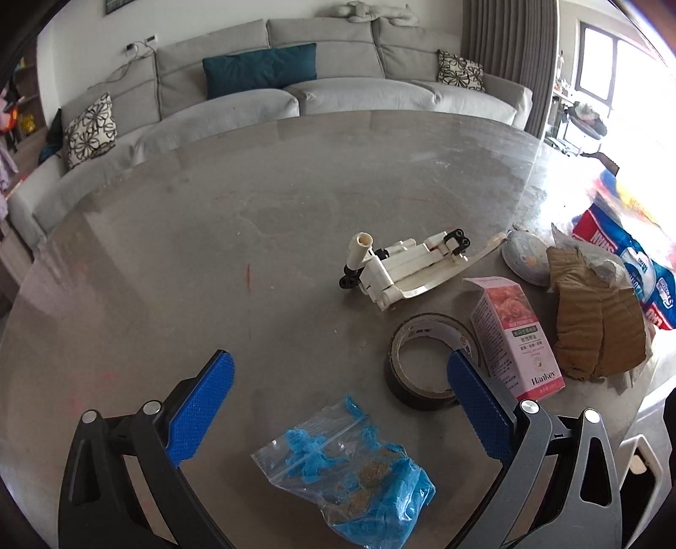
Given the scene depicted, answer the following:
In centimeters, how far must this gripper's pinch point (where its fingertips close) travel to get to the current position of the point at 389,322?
3.8

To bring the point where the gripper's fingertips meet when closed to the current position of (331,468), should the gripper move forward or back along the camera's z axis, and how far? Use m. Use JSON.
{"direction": "back", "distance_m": 0.044}

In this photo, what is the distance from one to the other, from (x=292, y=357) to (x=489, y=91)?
225.0 centimetres

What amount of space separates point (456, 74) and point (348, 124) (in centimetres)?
174.9

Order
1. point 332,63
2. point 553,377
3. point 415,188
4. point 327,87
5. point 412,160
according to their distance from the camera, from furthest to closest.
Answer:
point 332,63 → point 327,87 → point 412,160 → point 415,188 → point 553,377

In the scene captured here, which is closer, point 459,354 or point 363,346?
point 459,354

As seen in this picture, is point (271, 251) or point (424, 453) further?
point (271, 251)

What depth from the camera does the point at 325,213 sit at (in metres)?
0.223

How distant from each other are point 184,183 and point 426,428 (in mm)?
377

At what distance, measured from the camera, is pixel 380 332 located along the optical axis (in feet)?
0.482

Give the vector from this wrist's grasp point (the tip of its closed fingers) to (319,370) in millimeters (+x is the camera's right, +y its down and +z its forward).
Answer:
(-10, 12, 2)

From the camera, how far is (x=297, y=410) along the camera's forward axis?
0.388ft

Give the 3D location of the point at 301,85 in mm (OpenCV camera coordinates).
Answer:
(-191, -1002, 1035)

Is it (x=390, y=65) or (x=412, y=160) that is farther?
(x=390, y=65)

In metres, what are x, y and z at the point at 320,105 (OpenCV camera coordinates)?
(-0.085, -0.778, 0.952)

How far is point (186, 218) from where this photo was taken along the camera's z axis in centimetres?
23.3

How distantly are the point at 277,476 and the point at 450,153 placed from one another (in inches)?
16.28

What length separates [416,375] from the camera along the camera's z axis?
0.421ft

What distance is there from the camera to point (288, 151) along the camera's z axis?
329 millimetres

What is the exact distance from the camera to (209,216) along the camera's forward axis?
0.232 metres

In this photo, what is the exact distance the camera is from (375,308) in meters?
0.157

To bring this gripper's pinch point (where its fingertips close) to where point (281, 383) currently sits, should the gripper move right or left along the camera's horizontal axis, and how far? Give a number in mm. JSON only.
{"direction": "left", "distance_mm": 30}

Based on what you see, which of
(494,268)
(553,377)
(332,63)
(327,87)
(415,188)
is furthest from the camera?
(332,63)

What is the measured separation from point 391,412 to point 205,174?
354mm

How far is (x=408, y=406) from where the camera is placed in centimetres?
11.7

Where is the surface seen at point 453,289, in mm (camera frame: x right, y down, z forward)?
(77, 5, 165)

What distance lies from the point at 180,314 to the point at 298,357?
0.092 meters
